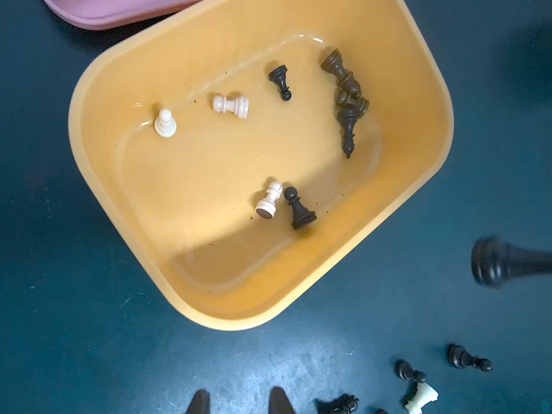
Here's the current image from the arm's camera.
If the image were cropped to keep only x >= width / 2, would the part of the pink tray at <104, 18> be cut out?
Yes
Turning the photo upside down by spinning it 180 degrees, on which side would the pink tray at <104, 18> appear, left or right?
Right
